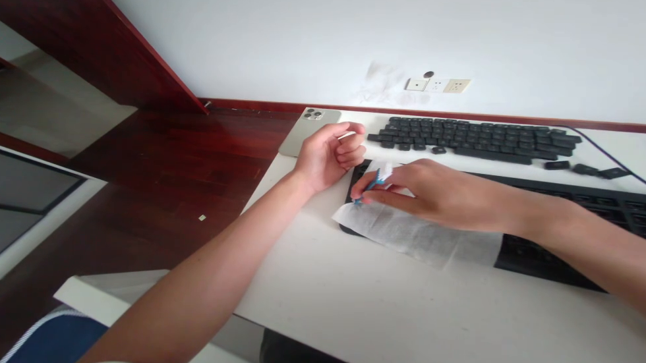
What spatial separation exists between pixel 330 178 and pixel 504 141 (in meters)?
0.281

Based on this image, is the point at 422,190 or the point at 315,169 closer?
the point at 422,190

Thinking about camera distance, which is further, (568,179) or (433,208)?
(568,179)

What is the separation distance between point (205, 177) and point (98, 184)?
792mm

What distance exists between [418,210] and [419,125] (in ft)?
0.808

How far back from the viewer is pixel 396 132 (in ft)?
1.178

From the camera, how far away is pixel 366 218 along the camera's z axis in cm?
27.9

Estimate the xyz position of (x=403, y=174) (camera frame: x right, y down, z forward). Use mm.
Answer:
(75, -10, 205)

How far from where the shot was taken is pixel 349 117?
0.401m

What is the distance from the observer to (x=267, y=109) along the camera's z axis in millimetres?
1445

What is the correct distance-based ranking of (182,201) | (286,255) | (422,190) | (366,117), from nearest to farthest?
(422,190) → (286,255) → (366,117) → (182,201)

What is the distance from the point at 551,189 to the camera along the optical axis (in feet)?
0.937

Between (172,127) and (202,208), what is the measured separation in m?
1.073

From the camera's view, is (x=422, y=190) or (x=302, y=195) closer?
(x=422, y=190)

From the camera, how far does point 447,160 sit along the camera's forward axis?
32.7 cm

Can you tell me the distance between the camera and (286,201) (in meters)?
0.265

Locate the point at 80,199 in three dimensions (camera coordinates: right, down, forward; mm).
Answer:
(-1575, 159, 1179)

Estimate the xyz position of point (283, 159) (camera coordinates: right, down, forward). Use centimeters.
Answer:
(-7.2, -5.1, 35.5)

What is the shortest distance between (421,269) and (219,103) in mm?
1822

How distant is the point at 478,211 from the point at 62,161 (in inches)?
104.83

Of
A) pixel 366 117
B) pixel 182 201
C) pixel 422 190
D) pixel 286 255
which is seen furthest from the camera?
pixel 182 201

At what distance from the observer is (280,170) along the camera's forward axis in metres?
0.346

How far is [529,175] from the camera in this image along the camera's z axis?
11.72 inches
